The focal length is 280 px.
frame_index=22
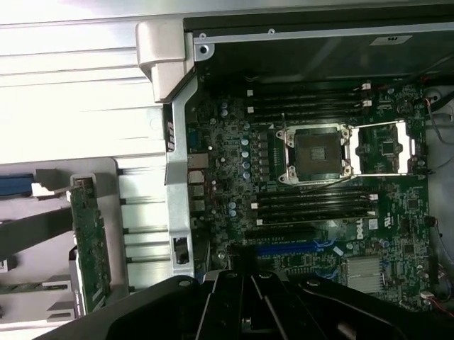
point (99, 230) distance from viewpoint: 33.6 centimetres.
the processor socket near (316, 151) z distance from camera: 35.2 centimetres.
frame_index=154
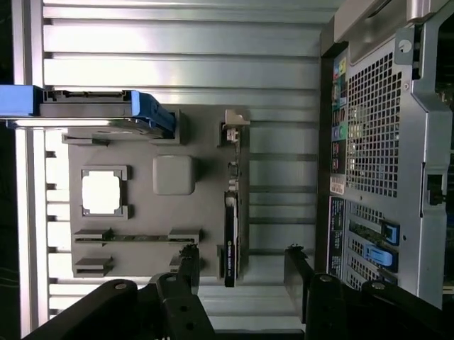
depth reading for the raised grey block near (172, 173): 19.7 centimetres.
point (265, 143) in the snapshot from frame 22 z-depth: 34.7 centimetres.
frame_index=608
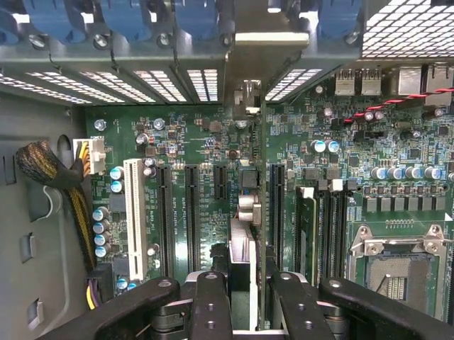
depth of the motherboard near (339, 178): 20.7 centimetres.
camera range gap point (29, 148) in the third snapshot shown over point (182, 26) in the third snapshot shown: 5.3 centimetres.
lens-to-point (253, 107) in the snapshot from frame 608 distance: 12.5 centimetres.
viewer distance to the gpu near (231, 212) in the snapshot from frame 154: 26.5 centimetres.
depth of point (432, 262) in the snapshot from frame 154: 17.9 centimetres.
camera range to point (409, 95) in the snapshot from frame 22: 35.5 centimetres.
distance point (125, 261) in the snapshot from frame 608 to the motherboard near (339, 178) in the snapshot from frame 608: 17.1 centimetres.
